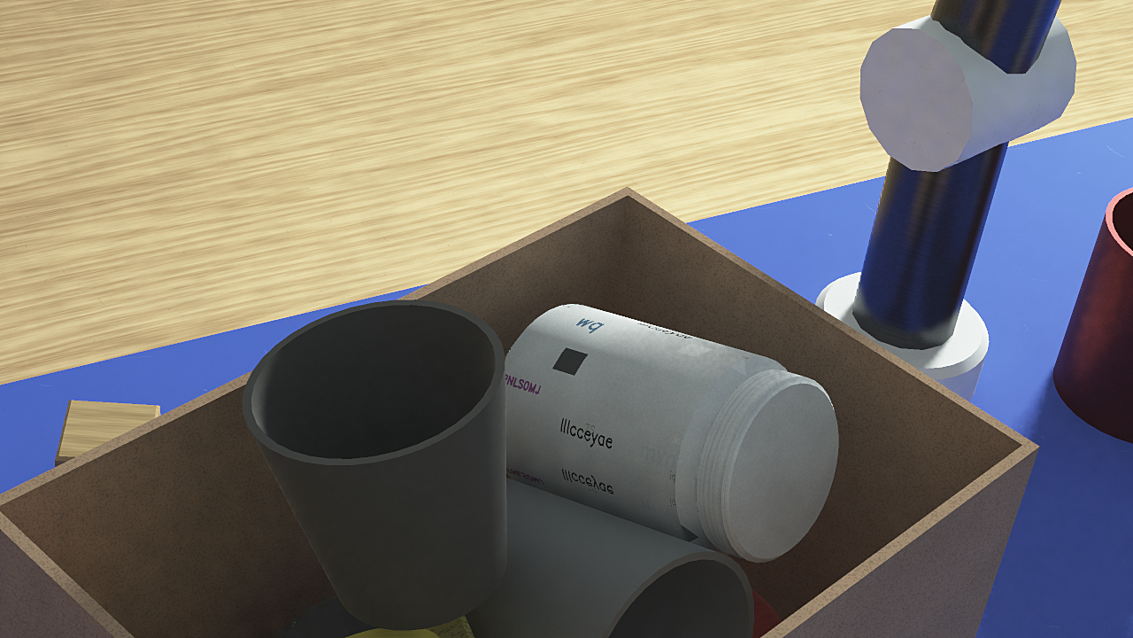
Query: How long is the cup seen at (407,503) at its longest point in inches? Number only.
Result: 4.2
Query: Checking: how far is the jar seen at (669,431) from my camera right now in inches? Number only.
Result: 28.0
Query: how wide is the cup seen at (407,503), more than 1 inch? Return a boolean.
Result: True
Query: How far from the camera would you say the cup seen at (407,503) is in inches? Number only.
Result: 24.9
